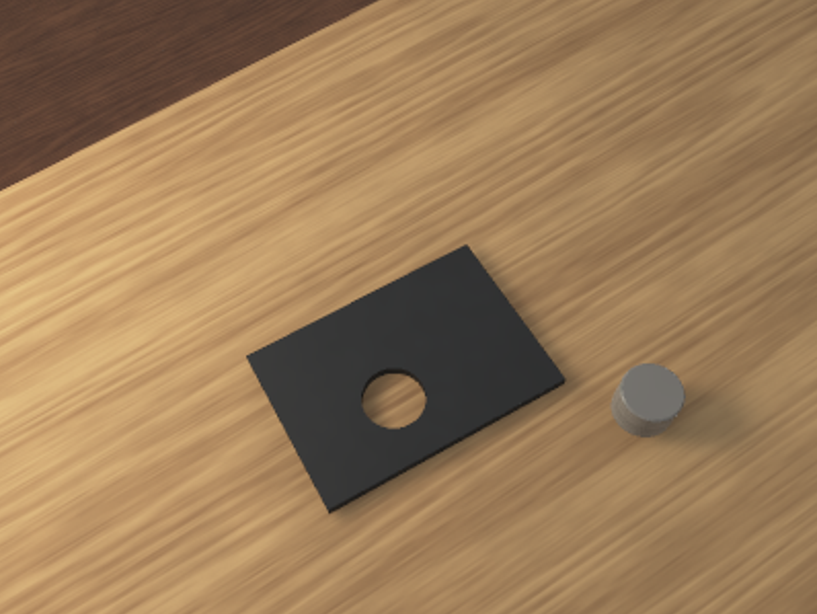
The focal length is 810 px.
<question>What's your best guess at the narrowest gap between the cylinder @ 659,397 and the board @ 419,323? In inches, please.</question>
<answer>1</answer>
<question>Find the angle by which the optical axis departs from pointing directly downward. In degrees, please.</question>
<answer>29</answer>
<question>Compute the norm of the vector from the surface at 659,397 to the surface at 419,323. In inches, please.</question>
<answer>6</answer>
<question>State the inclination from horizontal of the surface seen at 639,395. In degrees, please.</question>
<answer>0</answer>
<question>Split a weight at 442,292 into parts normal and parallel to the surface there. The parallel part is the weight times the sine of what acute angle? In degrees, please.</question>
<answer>0</answer>
